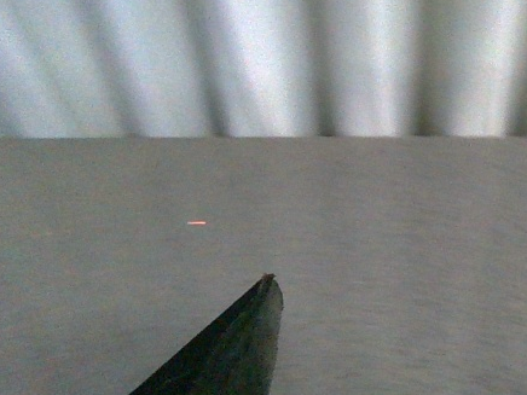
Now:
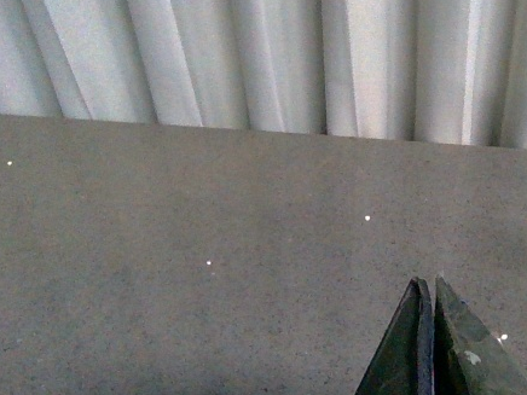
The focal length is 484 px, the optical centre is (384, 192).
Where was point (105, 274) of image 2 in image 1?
out of view
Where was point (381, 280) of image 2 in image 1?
hidden
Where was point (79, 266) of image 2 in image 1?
out of view
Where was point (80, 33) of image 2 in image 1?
out of view
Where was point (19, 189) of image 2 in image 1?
out of view
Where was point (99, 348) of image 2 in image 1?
out of view
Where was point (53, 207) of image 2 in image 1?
out of view
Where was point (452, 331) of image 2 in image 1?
on the gripper
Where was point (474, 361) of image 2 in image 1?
on the gripper
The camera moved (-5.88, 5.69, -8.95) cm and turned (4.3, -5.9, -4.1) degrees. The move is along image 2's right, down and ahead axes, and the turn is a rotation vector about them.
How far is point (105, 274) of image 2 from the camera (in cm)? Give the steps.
In image 1: out of view, so can't triangulate
Depth by eye ≈ 46.1 cm
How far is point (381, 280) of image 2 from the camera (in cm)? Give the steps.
In image 1: hidden, so can't triangulate
Depth by eye ≈ 45.3 cm
